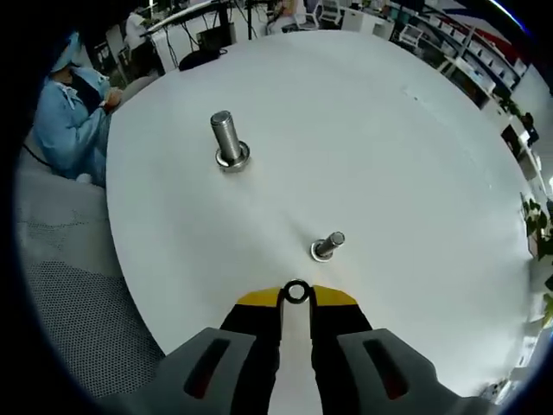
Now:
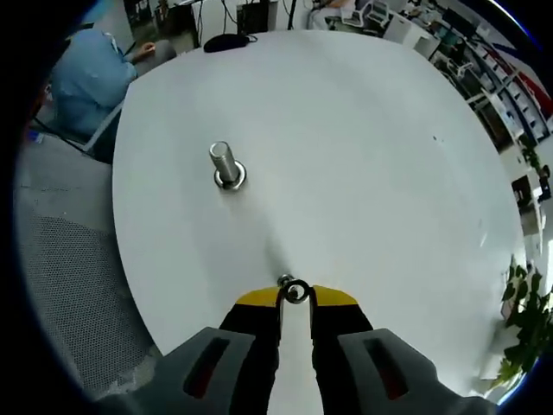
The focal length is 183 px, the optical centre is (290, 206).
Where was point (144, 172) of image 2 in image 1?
[140, 179]
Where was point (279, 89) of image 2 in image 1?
[261, 83]
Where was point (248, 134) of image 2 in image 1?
[241, 122]
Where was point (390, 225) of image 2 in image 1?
[403, 175]
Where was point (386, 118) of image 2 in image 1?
[366, 90]
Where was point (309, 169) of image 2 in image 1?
[309, 139]
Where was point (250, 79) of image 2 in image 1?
[231, 81]
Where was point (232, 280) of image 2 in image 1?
[253, 266]
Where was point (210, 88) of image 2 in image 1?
[195, 95]
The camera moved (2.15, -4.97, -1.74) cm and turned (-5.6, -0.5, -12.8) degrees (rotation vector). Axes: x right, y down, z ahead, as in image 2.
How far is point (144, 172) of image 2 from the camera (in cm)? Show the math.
Match in image 1: (140, 179)
Lens distortion: too large to triangulate
Estimated depth ≈ 19.8 cm
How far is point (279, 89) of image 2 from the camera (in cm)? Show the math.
Match in image 1: (261, 83)
Lens distortion: too large to triangulate
Estimated depth ≈ 25.9 cm
